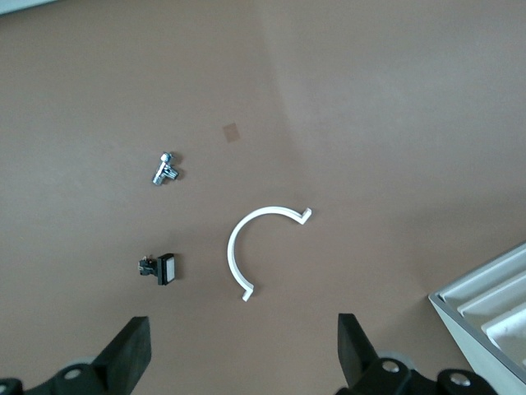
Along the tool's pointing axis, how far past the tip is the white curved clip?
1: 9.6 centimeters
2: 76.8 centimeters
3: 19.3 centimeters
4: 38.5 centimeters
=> 4
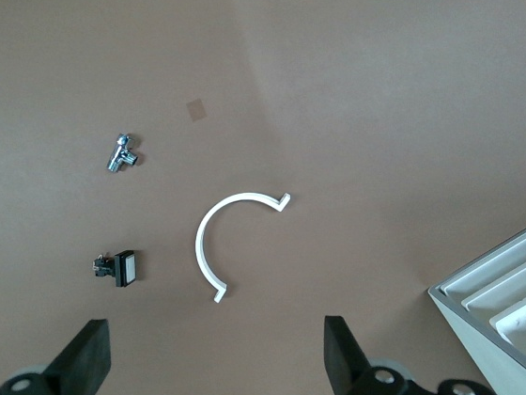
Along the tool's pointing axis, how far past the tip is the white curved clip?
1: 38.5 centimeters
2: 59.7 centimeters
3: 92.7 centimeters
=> 1
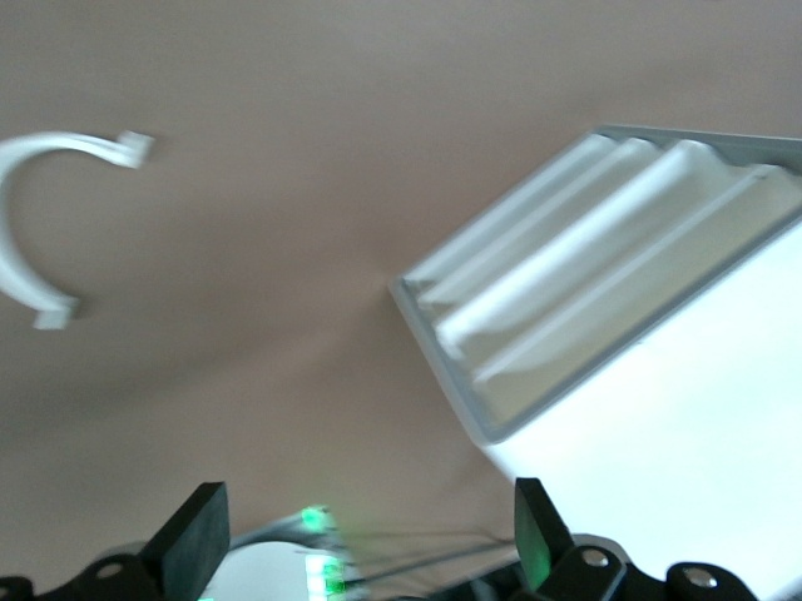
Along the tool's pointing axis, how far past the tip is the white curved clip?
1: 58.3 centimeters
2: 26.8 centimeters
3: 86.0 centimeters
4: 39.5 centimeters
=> 2
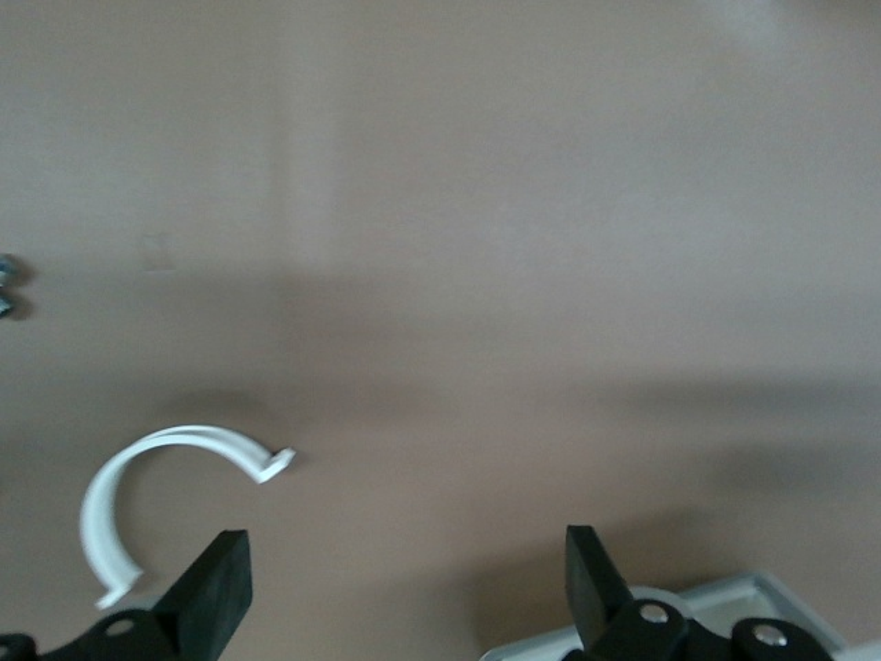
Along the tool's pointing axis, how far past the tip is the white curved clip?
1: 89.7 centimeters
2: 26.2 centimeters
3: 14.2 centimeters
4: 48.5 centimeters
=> 2
